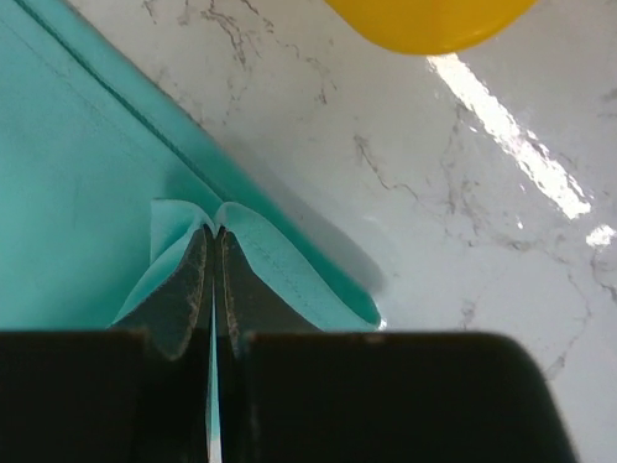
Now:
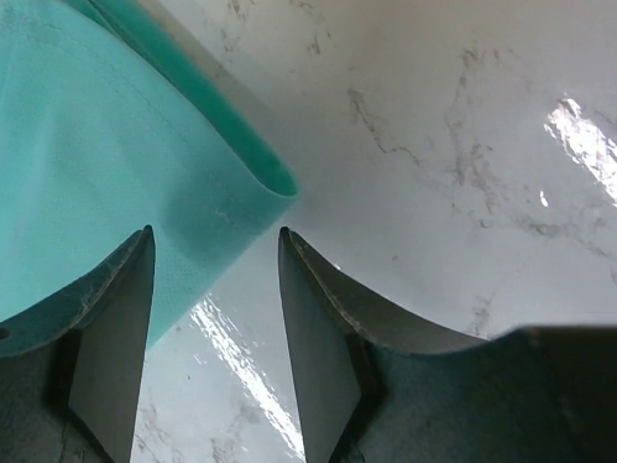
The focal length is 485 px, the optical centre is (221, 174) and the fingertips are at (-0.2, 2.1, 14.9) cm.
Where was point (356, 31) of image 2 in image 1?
[361, 85]
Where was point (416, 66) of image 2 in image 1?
[415, 116]
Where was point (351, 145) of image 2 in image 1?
[357, 183]
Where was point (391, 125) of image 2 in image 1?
[393, 166]
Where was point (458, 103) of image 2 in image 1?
[450, 147]
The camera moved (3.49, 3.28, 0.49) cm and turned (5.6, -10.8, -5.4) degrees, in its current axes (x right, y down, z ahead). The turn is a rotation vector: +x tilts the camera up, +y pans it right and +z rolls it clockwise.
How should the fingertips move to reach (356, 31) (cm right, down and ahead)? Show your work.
Same point in image 1: (361, 85)
Lens distortion: small
With the camera's turn undone = (361, 85) rotated by (-5.6, 10.8, 5.4) degrees = (471, 147)
Parallax in y = 147 - 31 = 116 px
Pixels from centre = 147 - 174 = -27 px
Depth = (focal length × move down - pixels from centre × move ahead) / parallax = (485 × 3.28 - (-27) × 0.49) / 116 = (1590.8 - (-13.23)) / 116 = 1604.03 / 116 = 13.8 cm
Right of the camera = (x - centre x) × depth / focal length = (356 - 221) × 13.8 / 485 = 3.8 cm
Down from the camera = (y - centre y) × depth / focal length = (31 - 174) × 13.8 / 485 = -4.1 cm
Offset = (right, down, depth) - fingertips = (3.8, -4.1, 13.8) - (-0.2, 2.1, 14.9) = (4.0, -6.2, -1.1) cm
Would closing now pinch that exact spot? no
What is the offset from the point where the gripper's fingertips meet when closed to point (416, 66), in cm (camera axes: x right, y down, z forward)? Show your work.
Same point in image 1: (415, 116)
Lens distortion: small
With the camera's turn undone = (415, 116) rotated by (-5.6, 10.8, 5.4) degrees = (533, 185)
Parallax in y = 185 - 66 = 119 px
Pixels from centre = 185 - 174 = 11 px
Depth = (focal length × move down - pixels from centre × move ahead) / parallax = (485 × 3.28 - 11 × 0.49) / 119 = (1590.8 - 5.39) / 119 = 1585.41 / 119 = 13.3 cm
Right of the camera = (x - centre x) × depth / focal length = (416 - 221) × 13.3 / 485 = 5.3 cm
Down from the camera = (y - centre y) × depth / focal length = (66 - 174) × 13.3 / 485 = -3.0 cm
Offset = (right, down, depth) - fingertips = (5.3, -3.0, 13.3) - (-0.2, 2.1, 14.9) = (5.5, -5.1, -1.6) cm
Would closing now pinch that exact spot? no
